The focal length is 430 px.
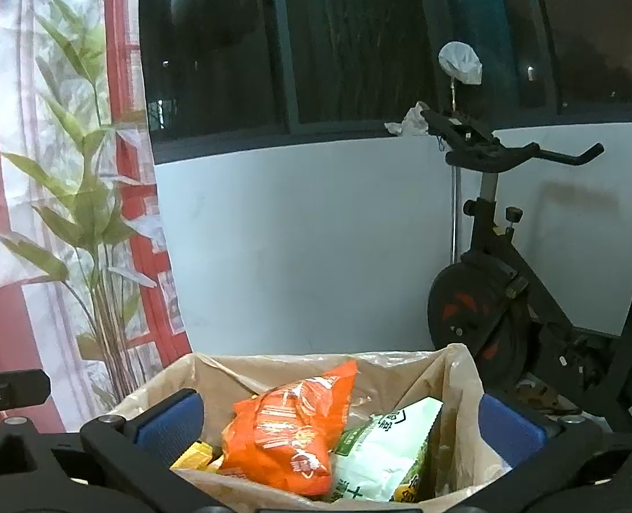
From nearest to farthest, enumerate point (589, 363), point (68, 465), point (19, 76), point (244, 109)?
point (68, 465) < point (19, 76) < point (589, 363) < point (244, 109)

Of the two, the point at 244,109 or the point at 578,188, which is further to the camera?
the point at 244,109

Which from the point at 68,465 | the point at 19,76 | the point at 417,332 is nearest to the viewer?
the point at 68,465

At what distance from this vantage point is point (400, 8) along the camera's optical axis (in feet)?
5.388

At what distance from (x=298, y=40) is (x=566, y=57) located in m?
0.968

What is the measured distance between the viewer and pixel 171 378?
0.402m

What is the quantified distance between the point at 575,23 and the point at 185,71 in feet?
4.411

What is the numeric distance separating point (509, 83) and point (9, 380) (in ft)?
5.936

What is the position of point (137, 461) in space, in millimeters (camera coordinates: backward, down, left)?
(-68, 37, 33)

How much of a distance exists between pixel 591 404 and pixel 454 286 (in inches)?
23.99

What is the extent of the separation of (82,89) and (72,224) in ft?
0.877

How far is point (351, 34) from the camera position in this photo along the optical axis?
157.9 centimetres

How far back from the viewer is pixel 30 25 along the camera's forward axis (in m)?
0.584

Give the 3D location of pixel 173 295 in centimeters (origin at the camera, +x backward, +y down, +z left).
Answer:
(-95.0, 8.6, 32.5)

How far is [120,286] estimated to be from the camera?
2.663 ft

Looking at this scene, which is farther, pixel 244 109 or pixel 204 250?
pixel 244 109

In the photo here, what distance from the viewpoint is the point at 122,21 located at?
0.796 meters

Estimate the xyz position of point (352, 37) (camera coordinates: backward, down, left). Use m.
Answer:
(-1.583, -0.883, -0.136)

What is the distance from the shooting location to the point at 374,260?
153.2 cm

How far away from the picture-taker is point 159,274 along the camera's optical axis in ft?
3.001

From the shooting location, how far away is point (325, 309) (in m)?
1.463

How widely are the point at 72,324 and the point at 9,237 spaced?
0.670ft

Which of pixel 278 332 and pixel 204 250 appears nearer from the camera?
pixel 204 250
